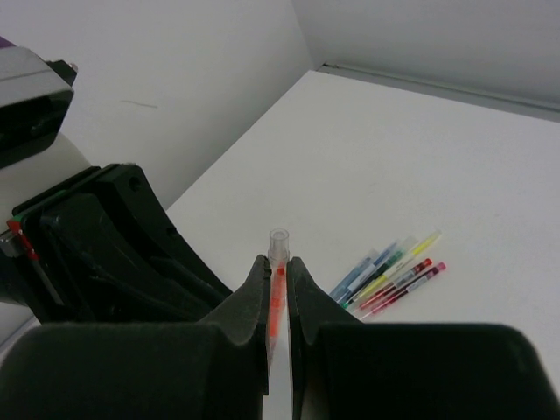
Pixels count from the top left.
### Depth-wise, the point at (2, 178) or the point at (503, 234): which comes first?
The point at (2, 178).

### Length of the straight line joining the point at (150, 264) and the point at (500, 101)? Report lengths in millimetres.
Approximately 627 millimeters.

### For the log: distance between the point at (2, 178) and the point at (179, 176)? Report lengths in millimetres.
Approximately 692 millimeters.

### How much deeper does the point at (463, 294) sit in the image than the point at (150, 264)? Report lengths in millimetres.
Approximately 235 millimeters.

### Where along the depth axis is the point at (179, 176), counting from the camera? Report lengths in millimetres.
Approximately 818 millimeters.

### What's the camera depth reading for the point at (24, 80)? Report lengths in millimetres.
Approximately 124 millimeters.

